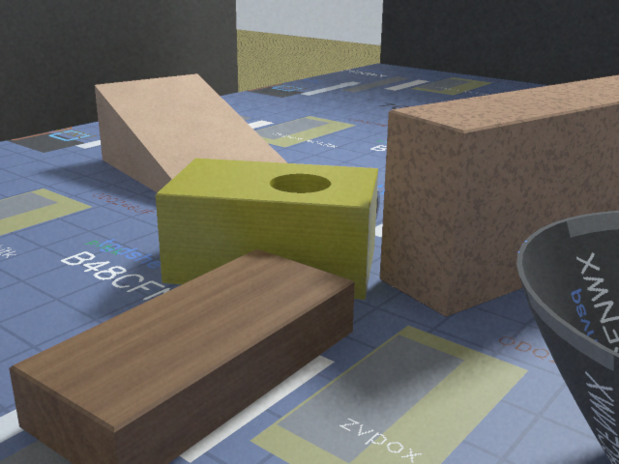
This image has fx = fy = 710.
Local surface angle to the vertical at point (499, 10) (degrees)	0
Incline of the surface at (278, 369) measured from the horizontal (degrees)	90
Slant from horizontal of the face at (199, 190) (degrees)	0
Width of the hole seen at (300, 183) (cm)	2.5
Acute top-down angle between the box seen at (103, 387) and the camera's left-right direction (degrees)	53
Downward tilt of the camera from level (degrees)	22
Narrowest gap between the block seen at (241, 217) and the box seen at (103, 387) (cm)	0.5
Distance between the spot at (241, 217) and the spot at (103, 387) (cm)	10.1
